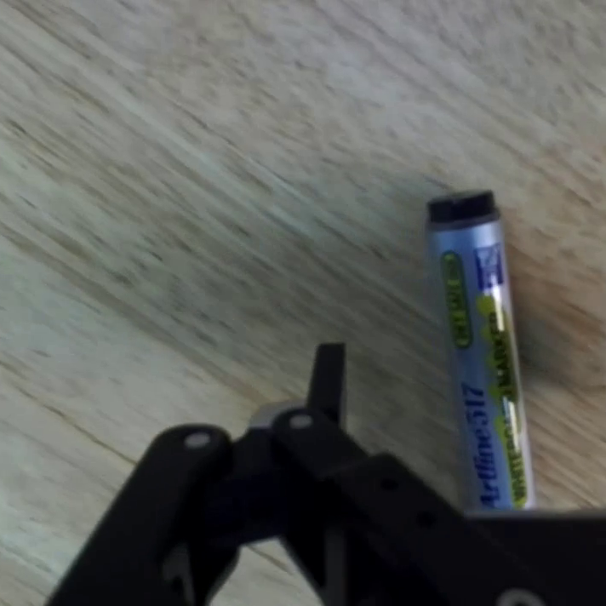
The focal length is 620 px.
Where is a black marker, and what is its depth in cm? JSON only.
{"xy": [486, 351], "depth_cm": 15.4}
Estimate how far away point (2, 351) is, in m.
0.183
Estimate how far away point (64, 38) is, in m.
0.160
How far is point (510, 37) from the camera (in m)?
0.154
